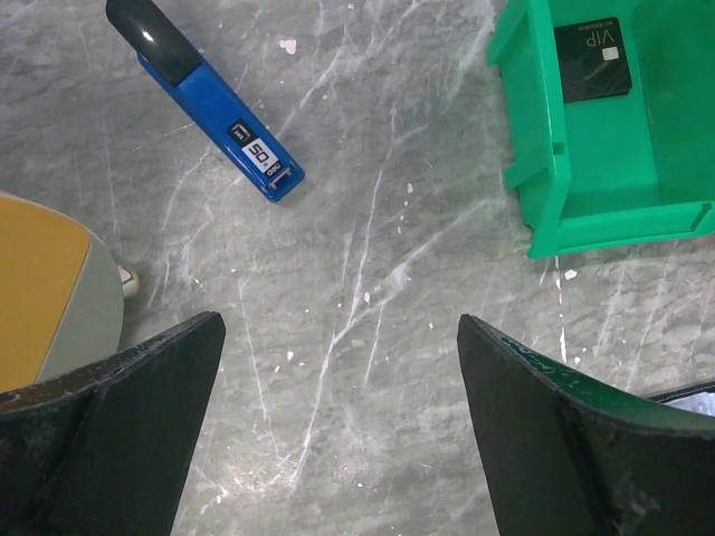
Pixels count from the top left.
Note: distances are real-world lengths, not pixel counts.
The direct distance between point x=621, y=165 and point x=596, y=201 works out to 1.3 in.
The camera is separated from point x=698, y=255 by 12.2 in.
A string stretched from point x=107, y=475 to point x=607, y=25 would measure 15.3 in.
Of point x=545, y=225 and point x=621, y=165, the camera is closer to point x=545, y=225.
